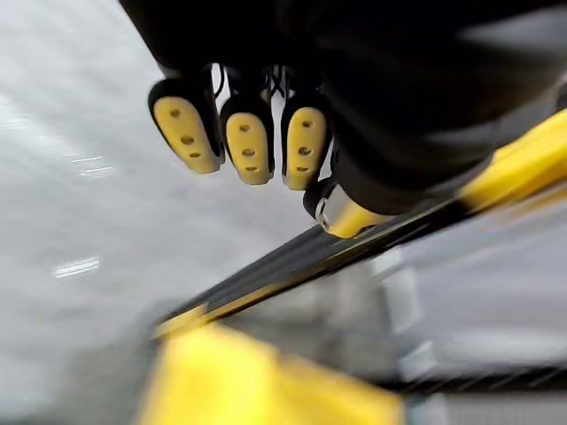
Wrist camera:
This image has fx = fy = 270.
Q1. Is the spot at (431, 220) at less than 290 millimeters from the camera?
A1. Yes

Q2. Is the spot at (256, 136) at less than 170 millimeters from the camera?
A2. Yes

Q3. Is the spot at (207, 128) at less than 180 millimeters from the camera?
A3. Yes

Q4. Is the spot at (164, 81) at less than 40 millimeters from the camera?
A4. No

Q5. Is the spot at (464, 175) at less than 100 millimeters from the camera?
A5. Yes

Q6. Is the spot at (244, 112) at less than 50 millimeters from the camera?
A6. No

